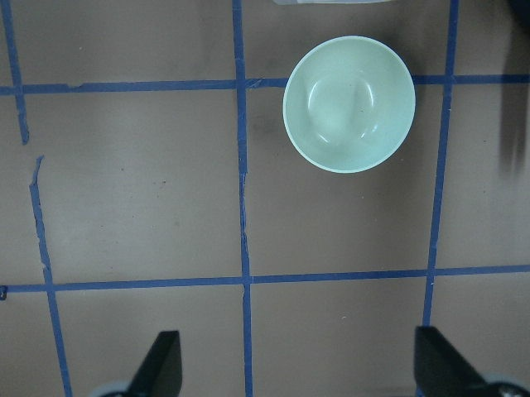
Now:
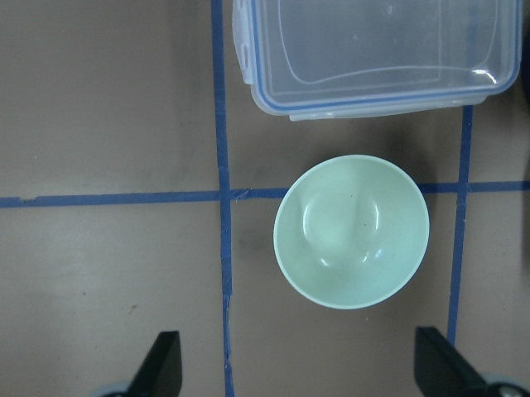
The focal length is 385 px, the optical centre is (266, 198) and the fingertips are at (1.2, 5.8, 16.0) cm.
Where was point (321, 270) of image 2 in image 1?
[324, 146]
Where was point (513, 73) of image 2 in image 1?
out of view
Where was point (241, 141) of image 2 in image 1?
[254, 35]
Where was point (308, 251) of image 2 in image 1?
[313, 130]
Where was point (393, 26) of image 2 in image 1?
out of view
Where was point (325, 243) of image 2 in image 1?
[328, 125]
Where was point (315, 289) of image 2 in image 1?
[319, 159]
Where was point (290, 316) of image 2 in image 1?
[296, 193]
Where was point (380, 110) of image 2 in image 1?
out of view
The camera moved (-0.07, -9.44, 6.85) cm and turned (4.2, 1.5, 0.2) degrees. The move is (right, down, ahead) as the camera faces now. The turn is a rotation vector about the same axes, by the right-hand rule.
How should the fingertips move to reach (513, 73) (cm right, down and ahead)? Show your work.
In image 1: out of view, so can't triangulate
Depth: about 28.9 cm
Right of the camera = (x - centre x) * depth / focal length = (513 - 266) * 28.9 / 385 = 18.5 cm
Down from the camera = (y - centre y) * depth / focal length = (73 - 198) * 28.9 / 385 = -9.4 cm
Offset = (right, down, depth) - fingertips = (18.5, -9.4, 28.9) - (1.2, 5.8, 16.0) = (17.3, -15.2, 12.9) cm
If I closed now, would that point be between the fingertips? no
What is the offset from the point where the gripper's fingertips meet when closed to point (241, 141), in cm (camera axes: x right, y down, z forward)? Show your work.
In image 1: (254, 35)
Lens distortion: small
Without the rotation = (254, 35) rotated by (-4.2, -1.5, -0.2) degrees = (244, 67)
Shift in y = 67 - 141 = -74 px
Pixels from centre = 67 - 198 = -131 px
Depth = (focal length * move down - pixels from centre * move ahead) / shift = (385 * (-9.44) - (-131) * 6.85) / (-74) = (-3634.4 - (-897.35)) / (-74) = -2737.05 / (-74) = 37.0 cm
Right of the camera = (x - centre x) * depth / focal length = (241 - 266) * 37.0 / 385 = -2.4 cm
Down from the camera = (y - centre y) * depth / focal length = (141 - 198) * 37.0 / 385 = -5.5 cm
Offset = (right, down, depth) - fingertips = (-2.4, -5.5, 37.0) - (1.2, 5.8, 16.0) = (-3.6, -11.3, 21.0) cm
If I closed now, would that point be between the fingertips? no
